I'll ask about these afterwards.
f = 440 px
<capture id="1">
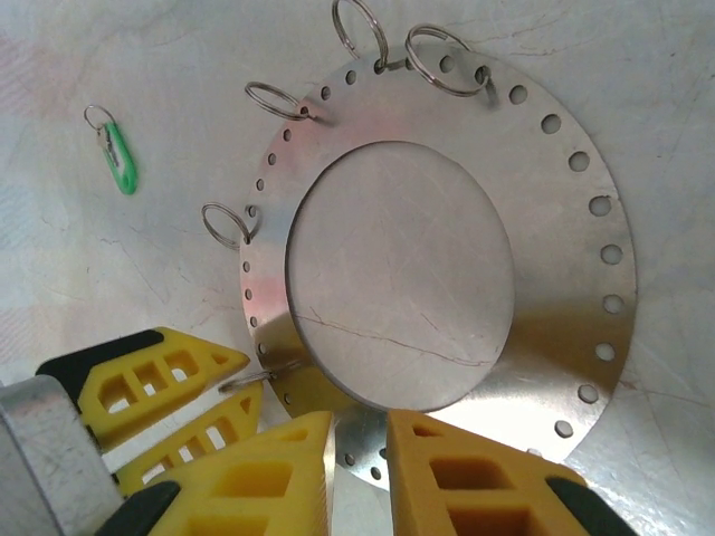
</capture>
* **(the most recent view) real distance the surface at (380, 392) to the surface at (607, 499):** 6.8 centimeters
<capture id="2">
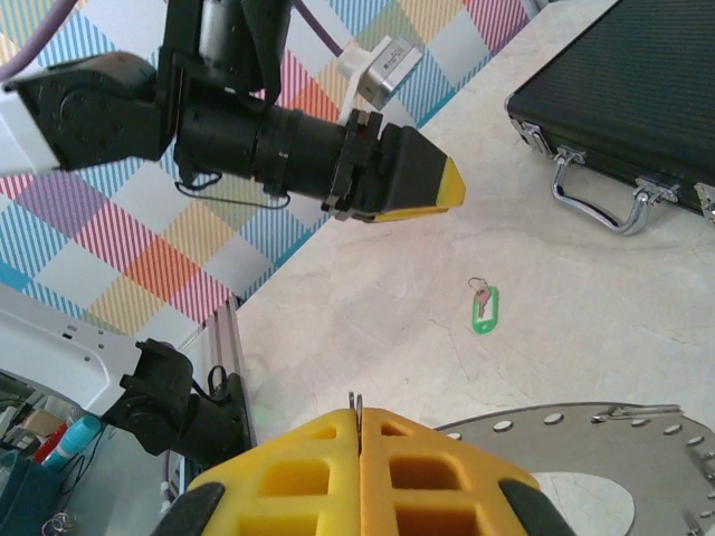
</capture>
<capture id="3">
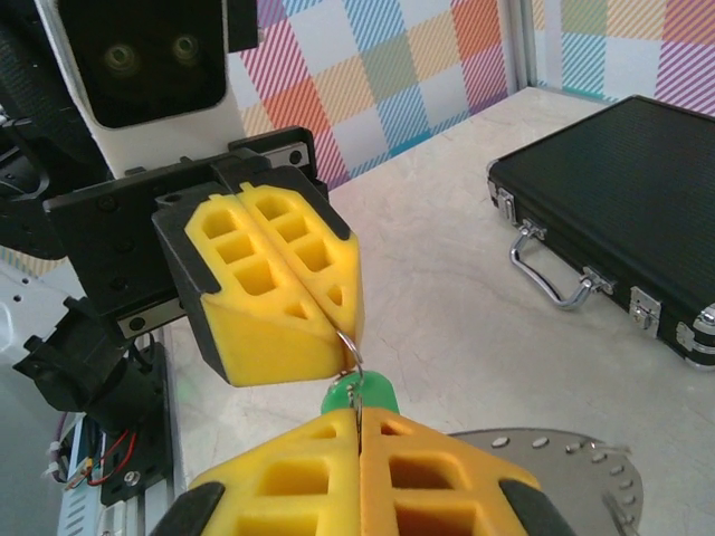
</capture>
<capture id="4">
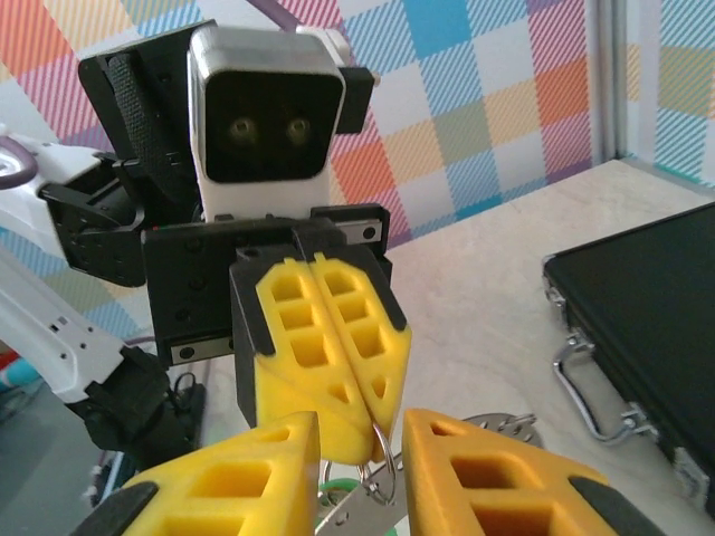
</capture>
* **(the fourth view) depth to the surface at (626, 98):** 70.2 centimeters
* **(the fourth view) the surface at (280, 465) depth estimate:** 6.9 centimeters
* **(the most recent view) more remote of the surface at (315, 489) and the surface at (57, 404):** the surface at (57, 404)
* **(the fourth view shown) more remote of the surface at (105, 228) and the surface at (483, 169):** the surface at (483, 169)
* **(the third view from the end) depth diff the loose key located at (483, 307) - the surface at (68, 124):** 12.1 centimeters
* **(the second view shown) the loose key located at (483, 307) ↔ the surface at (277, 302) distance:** 34.7 centimeters
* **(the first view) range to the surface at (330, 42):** 14.8 centimeters
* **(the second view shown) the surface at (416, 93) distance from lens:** 74.1 centimeters
